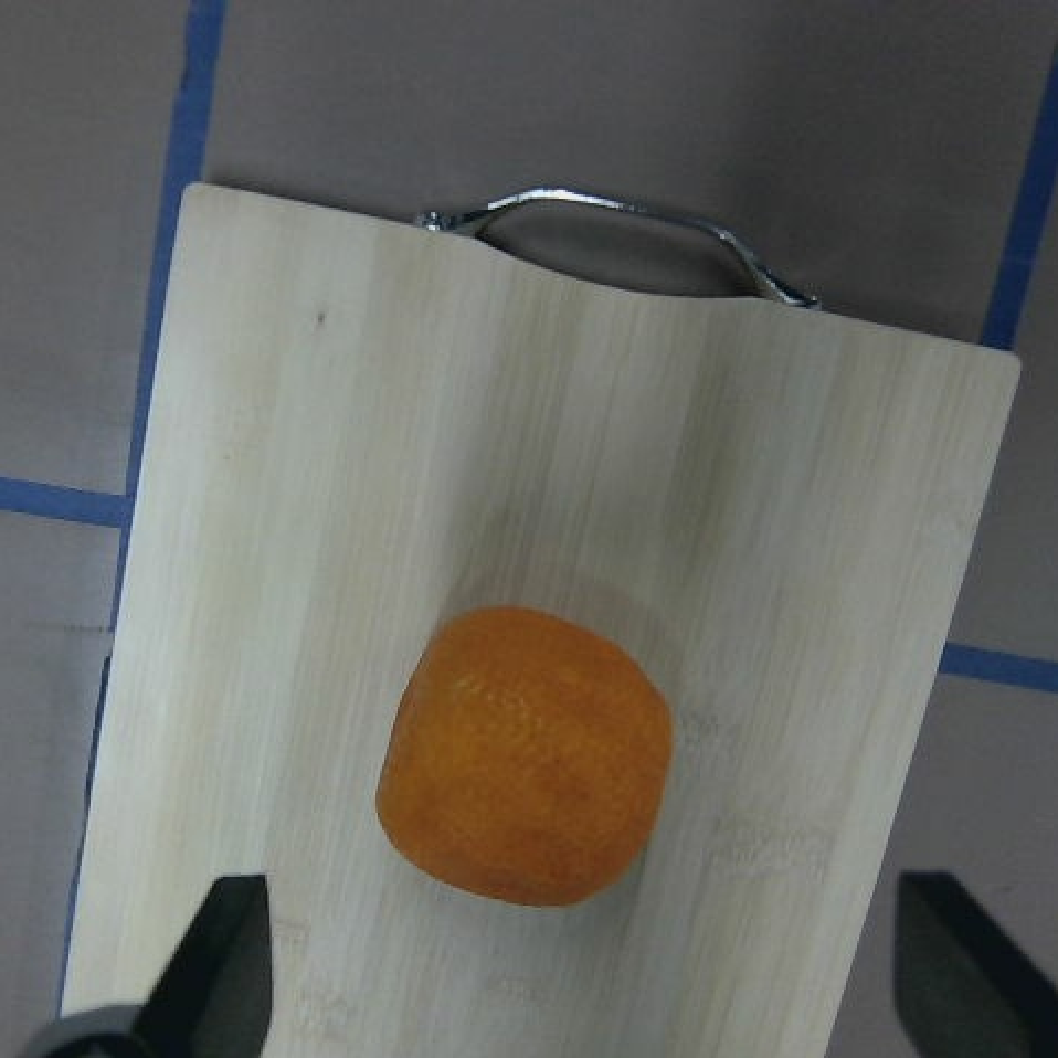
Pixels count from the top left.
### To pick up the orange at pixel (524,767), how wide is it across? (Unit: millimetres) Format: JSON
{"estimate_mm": 60}

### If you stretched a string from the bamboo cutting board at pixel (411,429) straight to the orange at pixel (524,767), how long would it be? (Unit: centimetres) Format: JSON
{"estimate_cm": 9.0}

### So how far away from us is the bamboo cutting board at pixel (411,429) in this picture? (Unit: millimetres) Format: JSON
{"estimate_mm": 252}

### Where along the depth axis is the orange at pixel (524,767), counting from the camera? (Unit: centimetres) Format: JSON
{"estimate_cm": 20.7}

